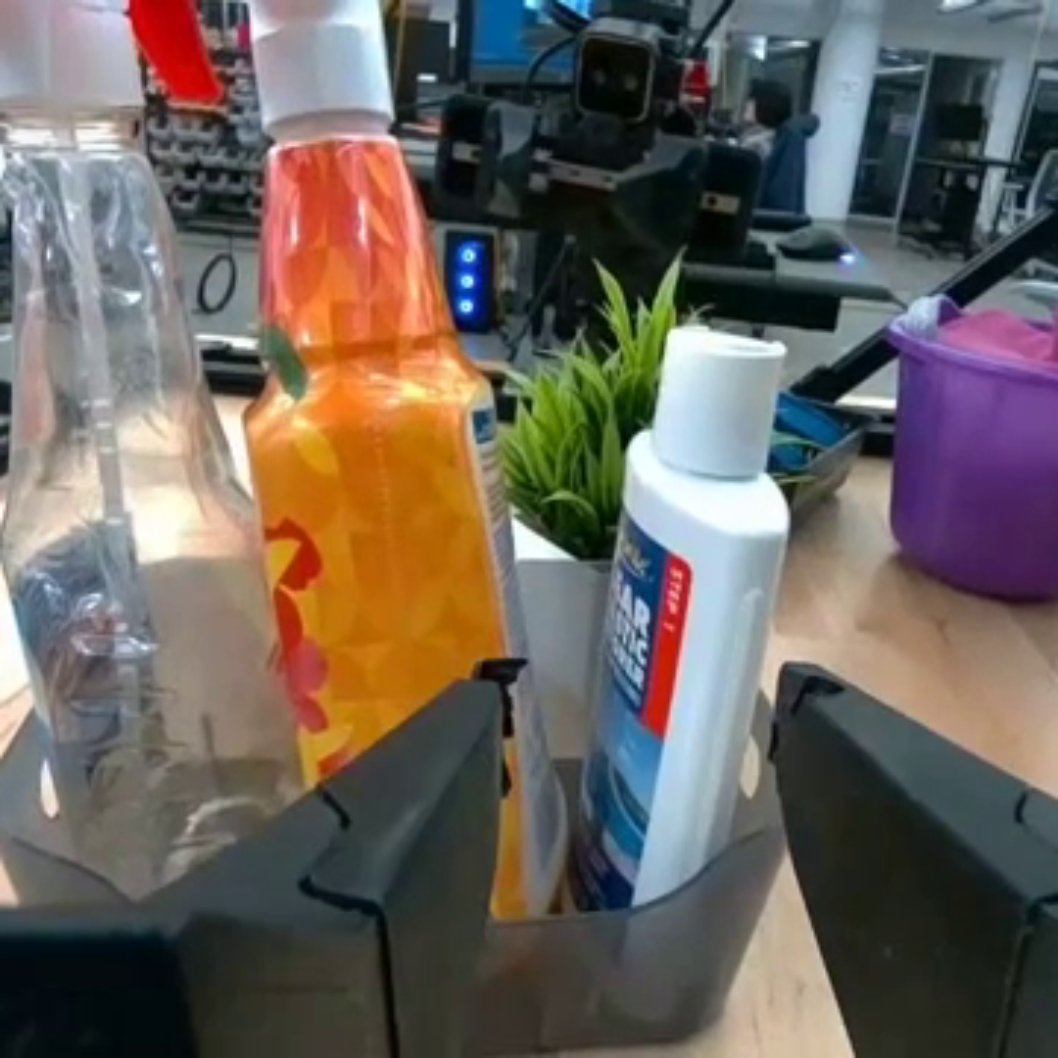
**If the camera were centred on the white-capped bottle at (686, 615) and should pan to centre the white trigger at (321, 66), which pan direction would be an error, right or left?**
right

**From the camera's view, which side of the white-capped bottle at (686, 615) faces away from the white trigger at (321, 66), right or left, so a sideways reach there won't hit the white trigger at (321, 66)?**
right

